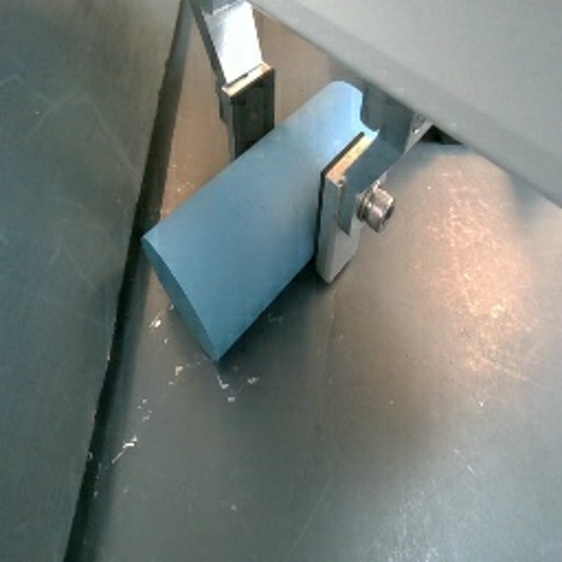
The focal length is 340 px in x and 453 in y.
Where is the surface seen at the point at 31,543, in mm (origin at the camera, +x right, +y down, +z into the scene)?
(-62, 50, 87)

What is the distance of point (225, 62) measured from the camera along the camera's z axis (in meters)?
0.134

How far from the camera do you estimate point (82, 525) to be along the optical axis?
102 mm

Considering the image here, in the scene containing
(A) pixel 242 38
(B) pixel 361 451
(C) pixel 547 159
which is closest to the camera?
(C) pixel 547 159

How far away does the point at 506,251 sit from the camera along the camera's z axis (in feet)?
0.490

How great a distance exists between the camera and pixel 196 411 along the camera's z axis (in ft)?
0.385

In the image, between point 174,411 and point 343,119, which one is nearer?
point 174,411

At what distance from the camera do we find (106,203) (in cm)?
13.1

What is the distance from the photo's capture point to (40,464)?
9.3cm

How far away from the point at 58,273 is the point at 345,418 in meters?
0.102

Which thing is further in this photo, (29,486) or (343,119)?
(343,119)

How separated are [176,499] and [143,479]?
1.2 cm

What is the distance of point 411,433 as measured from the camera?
0.381 ft

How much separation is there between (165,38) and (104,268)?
0.390 ft

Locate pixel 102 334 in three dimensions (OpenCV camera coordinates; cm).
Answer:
(-5.8, 1.4, 11.5)

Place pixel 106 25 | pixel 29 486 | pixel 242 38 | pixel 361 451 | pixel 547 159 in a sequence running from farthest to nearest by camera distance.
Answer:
pixel 106 25
pixel 242 38
pixel 361 451
pixel 29 486
pixel 547 159

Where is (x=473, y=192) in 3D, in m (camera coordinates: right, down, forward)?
(0.096, -0.032, 0.164)

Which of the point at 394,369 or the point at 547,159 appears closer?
the point at 547,159

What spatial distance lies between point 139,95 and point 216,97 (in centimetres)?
4.4

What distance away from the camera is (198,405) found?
0.389ft

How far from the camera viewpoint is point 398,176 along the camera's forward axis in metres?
0.167

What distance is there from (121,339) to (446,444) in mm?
119
